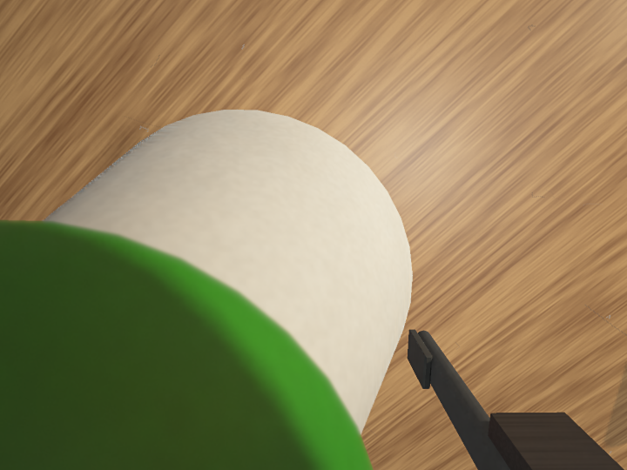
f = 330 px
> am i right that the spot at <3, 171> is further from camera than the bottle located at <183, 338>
yes
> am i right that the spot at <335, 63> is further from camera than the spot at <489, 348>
no
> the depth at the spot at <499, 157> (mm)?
152 mm
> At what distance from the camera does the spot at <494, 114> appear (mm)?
148 mm
